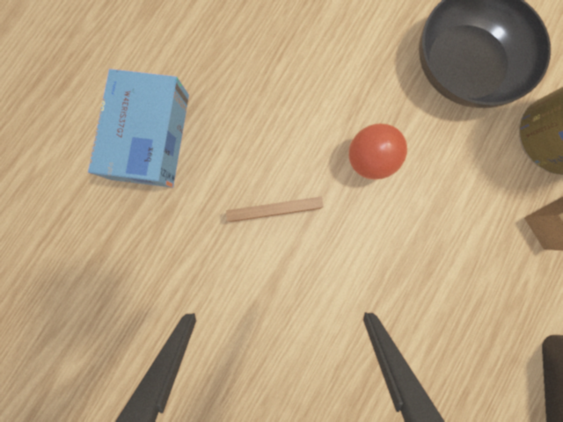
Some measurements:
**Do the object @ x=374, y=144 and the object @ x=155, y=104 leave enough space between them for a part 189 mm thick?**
no

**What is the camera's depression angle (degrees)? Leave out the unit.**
84

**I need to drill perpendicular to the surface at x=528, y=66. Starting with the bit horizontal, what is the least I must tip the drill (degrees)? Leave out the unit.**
41

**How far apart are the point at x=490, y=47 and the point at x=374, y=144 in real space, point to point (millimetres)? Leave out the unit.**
148

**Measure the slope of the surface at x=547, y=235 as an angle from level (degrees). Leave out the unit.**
90

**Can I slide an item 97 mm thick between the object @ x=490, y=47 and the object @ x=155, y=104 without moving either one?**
yes

